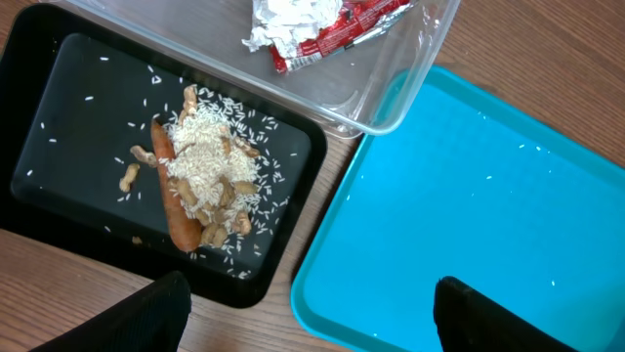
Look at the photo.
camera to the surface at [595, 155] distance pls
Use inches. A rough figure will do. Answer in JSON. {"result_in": 14}
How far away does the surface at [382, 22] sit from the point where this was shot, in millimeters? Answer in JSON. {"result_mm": 288}
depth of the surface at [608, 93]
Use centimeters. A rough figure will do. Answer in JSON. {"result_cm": 35}
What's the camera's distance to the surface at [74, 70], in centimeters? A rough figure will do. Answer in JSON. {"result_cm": 29}
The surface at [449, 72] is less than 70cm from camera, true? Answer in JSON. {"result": true}
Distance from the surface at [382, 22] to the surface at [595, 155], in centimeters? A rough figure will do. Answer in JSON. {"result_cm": 28}
